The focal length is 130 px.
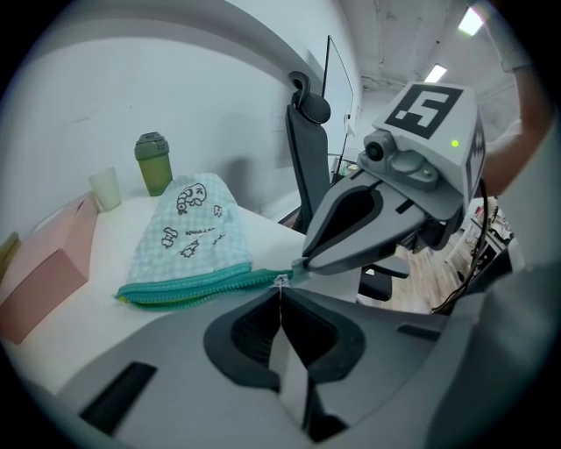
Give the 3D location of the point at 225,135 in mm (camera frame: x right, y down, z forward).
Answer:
(-277, -458, 578)

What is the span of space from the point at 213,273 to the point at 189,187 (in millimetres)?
114

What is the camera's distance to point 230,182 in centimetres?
74.6

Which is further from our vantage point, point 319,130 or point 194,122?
point 319,130

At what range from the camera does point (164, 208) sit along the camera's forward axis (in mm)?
137

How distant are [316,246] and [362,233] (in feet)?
0.139

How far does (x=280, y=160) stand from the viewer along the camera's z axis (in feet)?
3.469

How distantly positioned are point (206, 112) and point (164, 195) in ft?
1.871

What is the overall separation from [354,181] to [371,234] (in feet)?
0.209

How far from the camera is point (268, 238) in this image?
18.0cm

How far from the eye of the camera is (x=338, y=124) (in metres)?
1.057

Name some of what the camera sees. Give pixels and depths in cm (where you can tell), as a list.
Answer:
- pale cup (105, 188)
- zipper (294, 272): 12.7 cm
- green bottle (154, 161)

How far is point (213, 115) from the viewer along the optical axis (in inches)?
18.62

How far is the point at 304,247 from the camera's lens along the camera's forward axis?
124 mm

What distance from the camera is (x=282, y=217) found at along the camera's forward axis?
5.088ft

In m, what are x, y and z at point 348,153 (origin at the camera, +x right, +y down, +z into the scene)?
(1.440, -1.467, 2.380)

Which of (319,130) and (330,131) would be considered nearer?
(319,130)

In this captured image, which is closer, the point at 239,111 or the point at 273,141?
the point at 239,111
